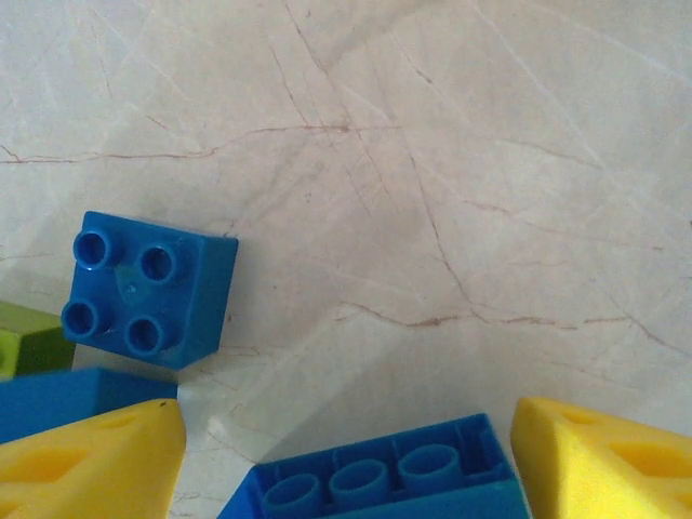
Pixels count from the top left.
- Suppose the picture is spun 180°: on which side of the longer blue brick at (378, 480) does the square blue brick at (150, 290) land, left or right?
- Right
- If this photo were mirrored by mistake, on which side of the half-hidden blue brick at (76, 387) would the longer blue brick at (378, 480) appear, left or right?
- Left
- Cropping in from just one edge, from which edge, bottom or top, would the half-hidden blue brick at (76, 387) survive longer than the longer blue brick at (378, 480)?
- Bottom
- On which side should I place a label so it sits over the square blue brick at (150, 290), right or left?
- Left
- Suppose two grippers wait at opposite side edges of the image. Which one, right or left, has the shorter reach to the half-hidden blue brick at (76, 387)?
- Left
